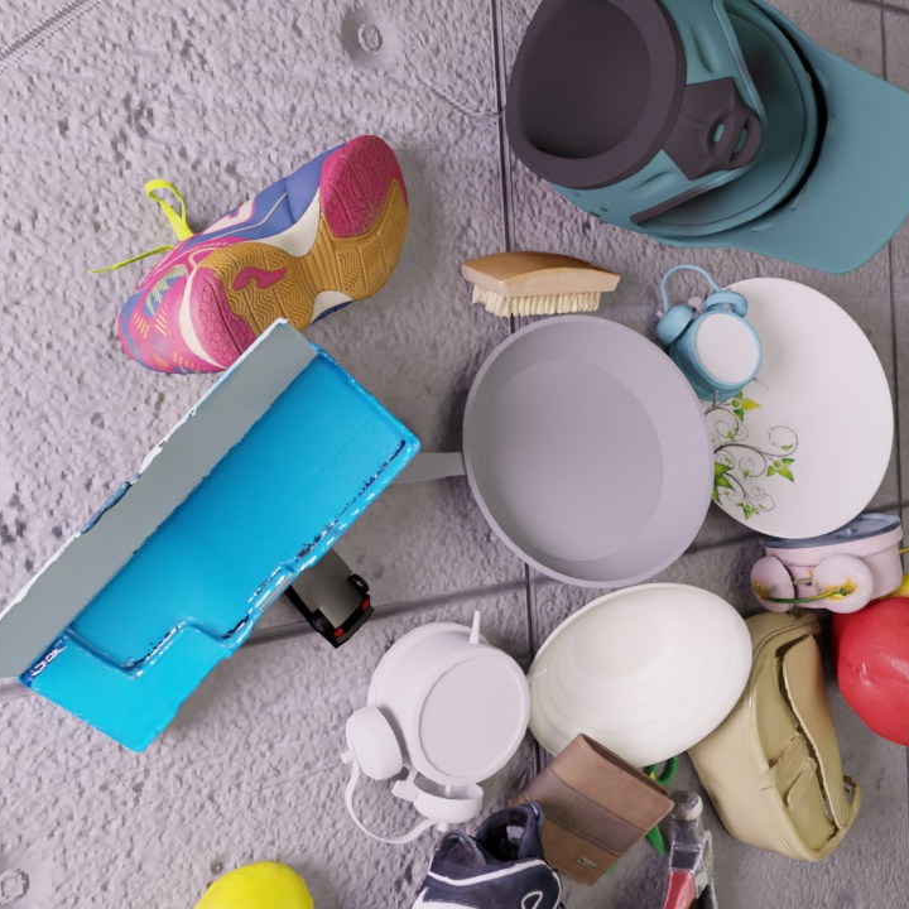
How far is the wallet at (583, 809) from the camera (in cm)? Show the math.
Edges: (546, 860), (642, 771)
Physical size ≈ 10.0 cm
Apparent size = √((642 − 546)² + (860 − 771)²) = 131 px
Focal length ≈ 1160 px
Depth = focal length × physical size / apparent size = 1160 × 10.0 / 131 = 88.5 cm
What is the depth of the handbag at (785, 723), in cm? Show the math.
Edges: (753, 616), (814, 862)
Physical size ≈ 22.0 cm
Apparent size = √((814 − 753)² + (862 − 616)²) = 253 px
Depth = focal length × physical size / apparent size = 1160 × 22.0 / 253 = 100.9 cm
